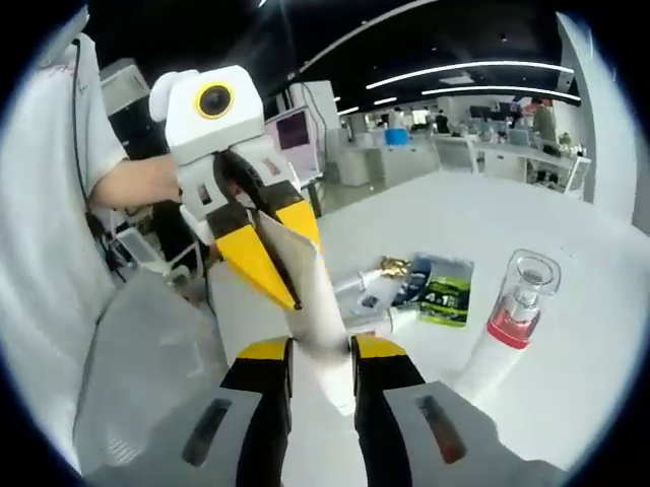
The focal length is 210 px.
Looking through the camera, the point at (369, 392) is about 6.5 centimetres away.
Along the camera's viewing axis, the point at (222, 297) is 42.4 centimetres out.
Comparing how far the point at (485, 196) and the point at (368, 89) are from the camera, the farther is the point at (368, 89).
The distance from the camera to the point at (435, 167) is 225.6 centimetres.
Along the camera's viewing axis, the point at (463, 339) is 21.0 centimetres out.
The distance between the lens and the point at (351, 114) is 455.3 centimetres.
